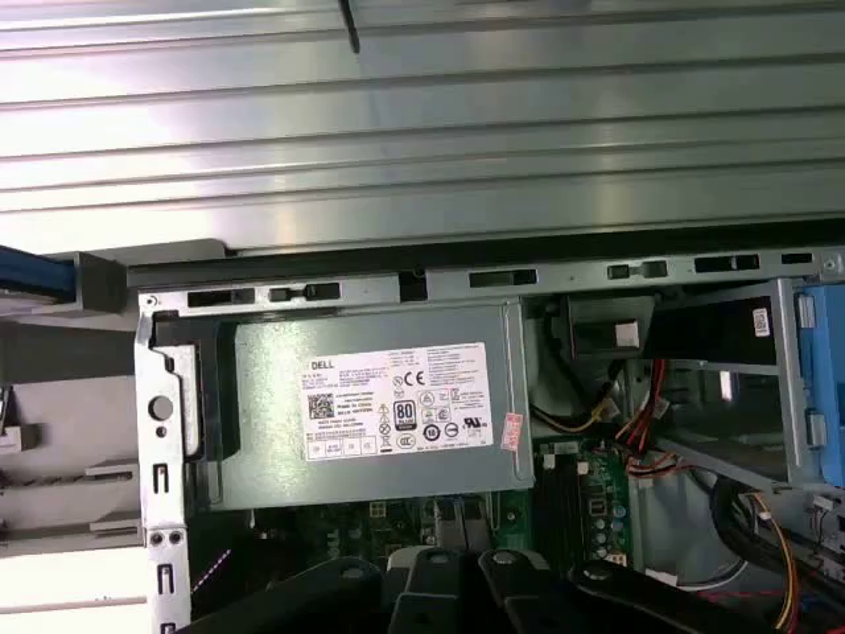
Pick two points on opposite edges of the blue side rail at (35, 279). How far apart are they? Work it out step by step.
Actual size ≈ 2.3 cm
Opposite edges: (33, 294), (40, 256)
Size in pixels = √((40 - 33)² + (294 - 256)²) = 39 px
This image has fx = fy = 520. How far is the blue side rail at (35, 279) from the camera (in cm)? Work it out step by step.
Distance = focal length · actual size / size in pixels = 520 · 2.3 / 39 = 30.7 cm
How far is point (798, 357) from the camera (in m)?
0.209
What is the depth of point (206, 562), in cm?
22.9
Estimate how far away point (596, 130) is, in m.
0.384
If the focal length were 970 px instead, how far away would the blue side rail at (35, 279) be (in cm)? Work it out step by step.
Distance = focal length · actual size / size in pixels = 970 · 2.3 / 39 = 57.2 cm
